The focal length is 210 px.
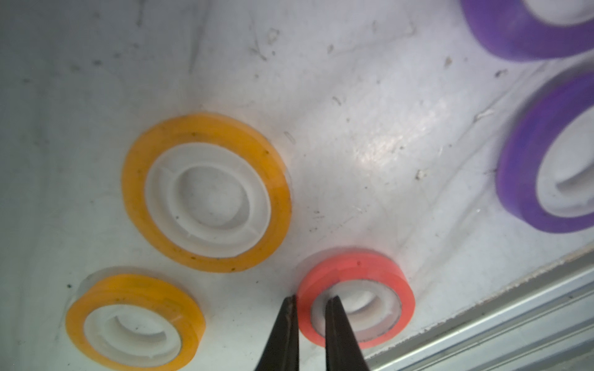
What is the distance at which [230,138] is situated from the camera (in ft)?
0.202

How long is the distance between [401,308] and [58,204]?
0.135 m

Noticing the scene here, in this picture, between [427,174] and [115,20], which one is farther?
[427,174]

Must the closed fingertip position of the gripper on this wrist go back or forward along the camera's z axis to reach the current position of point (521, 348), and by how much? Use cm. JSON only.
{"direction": "forward", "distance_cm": 2.7}

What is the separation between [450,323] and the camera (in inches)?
4.31

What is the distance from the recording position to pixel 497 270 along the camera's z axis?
3.71 inches

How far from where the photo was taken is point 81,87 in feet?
0.189

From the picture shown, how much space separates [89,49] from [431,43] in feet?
0.300

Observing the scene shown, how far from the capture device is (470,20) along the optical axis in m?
0.056

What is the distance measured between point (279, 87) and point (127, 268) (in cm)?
9.0

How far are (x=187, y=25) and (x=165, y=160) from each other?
36 mm

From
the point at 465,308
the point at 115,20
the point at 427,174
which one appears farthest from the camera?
the point at 465,308

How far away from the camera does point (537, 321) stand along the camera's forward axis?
0.112 metres

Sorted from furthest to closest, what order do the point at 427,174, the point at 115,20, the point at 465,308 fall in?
the point at 465,308 → the point at 427,174 → the point at 115,20

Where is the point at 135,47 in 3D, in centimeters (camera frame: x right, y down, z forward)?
(-4.5, -3.4, 5.5)

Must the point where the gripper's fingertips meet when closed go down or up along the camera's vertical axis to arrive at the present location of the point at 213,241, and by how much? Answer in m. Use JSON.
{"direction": "up", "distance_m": 0.030}

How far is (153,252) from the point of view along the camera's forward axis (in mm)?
82

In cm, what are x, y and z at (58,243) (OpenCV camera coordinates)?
(-9.3, 2.0, 7.8)

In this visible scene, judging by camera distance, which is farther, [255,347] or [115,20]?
[255,347]

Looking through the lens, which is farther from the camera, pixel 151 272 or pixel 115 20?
pixel 151 272

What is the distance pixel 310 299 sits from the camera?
85mm

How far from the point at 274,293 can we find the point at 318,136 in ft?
0.223

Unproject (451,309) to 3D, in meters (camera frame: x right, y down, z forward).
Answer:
(0.073, 0.058, 0.104)

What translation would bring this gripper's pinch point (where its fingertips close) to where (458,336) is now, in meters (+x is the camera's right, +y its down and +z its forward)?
(0.085, 0.027, 0.019)

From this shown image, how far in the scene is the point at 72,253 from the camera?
8.0cm

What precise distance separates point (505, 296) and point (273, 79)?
0.463ft

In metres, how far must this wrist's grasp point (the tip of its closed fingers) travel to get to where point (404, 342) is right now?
0.064
